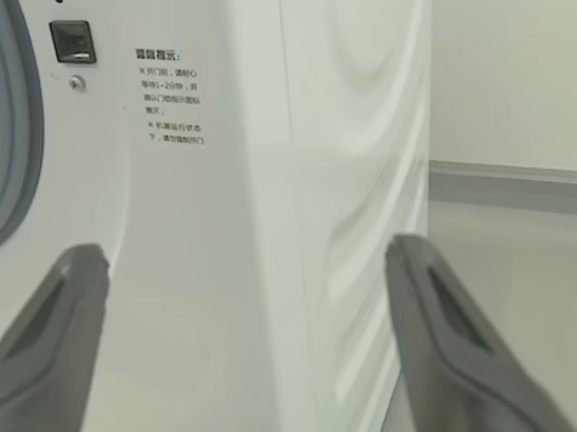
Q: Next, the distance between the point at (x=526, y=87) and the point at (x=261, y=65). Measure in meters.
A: 0.712 m
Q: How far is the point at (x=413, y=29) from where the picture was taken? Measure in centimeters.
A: 60.1 cm
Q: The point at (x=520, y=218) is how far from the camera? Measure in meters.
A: 1.060 m
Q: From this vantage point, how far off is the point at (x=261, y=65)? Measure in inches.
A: 12.9 in
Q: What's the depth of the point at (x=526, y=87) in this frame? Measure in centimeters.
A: 95.0 cm
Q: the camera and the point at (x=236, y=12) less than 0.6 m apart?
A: Yes
